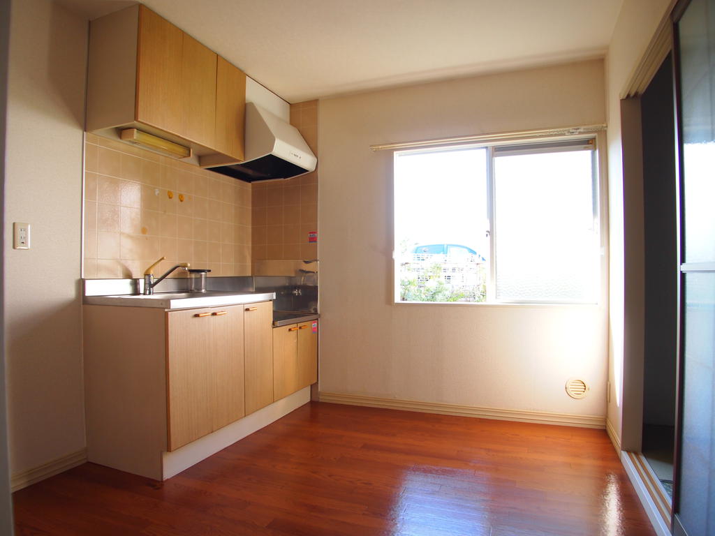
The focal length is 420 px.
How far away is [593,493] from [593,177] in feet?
6.86

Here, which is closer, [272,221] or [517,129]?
[517,129]

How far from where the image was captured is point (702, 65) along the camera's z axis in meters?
1.40

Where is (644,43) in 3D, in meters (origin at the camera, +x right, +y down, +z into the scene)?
(1.33, -1.04, 1.95)

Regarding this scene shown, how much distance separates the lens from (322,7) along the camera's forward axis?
8.02ft

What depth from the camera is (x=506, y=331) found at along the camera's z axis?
3.17 m

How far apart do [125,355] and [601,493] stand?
2.55m

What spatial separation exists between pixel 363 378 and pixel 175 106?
243 centimetres

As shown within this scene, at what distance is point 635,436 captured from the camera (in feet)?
7.90

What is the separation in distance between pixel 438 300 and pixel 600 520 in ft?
5.98

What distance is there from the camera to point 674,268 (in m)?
2.90

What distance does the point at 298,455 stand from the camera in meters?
2.52

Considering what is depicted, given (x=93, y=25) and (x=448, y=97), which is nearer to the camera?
(x=93, y=25)

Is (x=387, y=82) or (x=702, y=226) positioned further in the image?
(x=387, y=82)

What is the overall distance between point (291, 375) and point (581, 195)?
8.35 feet

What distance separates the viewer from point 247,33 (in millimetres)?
2703

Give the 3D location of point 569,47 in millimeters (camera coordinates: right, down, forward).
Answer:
(1435, -1492, 2861)

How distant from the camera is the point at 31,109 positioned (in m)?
2.19

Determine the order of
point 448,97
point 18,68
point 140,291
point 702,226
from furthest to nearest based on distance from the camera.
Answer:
point 448,97
point 140,291
point 18,68
point 702,226

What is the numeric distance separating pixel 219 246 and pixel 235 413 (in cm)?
140

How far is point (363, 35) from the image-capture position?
2.74 metres

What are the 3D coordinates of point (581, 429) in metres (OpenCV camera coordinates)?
(1.57, 1.13, 2.96)

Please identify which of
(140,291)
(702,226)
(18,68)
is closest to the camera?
(702,226)
